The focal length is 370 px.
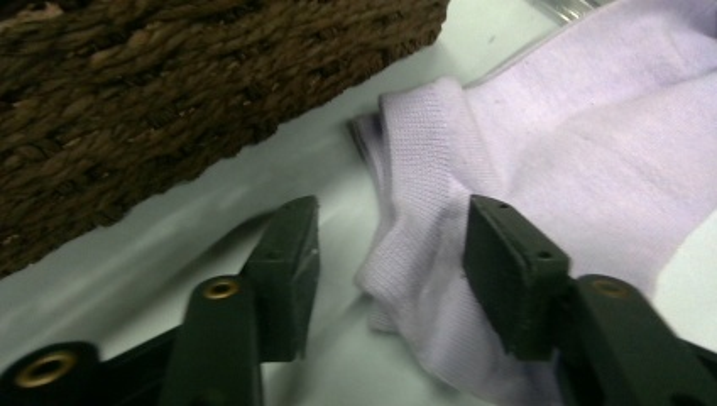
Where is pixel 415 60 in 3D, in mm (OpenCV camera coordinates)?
(22, -57, 145)

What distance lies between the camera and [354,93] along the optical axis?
13.5 centimetres

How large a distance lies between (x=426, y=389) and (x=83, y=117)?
0.10 m

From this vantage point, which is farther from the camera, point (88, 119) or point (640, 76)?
point (640, 76)

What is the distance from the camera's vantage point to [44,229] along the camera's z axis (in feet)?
0.31

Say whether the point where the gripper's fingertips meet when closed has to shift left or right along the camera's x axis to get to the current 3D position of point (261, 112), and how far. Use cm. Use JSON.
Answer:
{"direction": "left", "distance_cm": 3.9}

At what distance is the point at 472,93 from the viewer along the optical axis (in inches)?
5.27

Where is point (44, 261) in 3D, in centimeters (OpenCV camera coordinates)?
(-8.9, 1.6, 10.3)

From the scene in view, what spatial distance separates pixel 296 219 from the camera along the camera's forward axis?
85 mm

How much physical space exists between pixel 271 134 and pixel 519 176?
0.259 ft

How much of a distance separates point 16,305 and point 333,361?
8.6 cm

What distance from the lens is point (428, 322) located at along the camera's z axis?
9.1cm

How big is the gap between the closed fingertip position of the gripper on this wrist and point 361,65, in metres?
0.06

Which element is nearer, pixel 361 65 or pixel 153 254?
pixel 153 254

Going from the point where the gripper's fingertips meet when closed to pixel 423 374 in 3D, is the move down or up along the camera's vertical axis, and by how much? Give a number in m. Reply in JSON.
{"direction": "down", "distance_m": 0.038}

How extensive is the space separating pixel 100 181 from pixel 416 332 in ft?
0.30

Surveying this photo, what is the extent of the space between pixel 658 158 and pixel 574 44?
0.05 m

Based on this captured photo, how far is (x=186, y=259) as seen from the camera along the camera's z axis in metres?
0.11

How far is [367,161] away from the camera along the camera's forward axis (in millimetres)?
124

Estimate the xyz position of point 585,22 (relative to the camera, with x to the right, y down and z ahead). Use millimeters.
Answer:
(87, -69, 140)

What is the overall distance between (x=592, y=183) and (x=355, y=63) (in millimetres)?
89

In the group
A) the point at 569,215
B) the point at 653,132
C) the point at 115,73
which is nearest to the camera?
the point at 115,73

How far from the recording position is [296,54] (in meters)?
0.11

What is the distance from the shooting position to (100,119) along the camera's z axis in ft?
0.28

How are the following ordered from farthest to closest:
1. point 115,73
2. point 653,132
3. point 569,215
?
1. point 653,132
2. point 569,215
3. point 115,73

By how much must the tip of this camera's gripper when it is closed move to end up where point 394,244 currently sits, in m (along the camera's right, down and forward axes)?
(0.000, 0.004, -0.016)
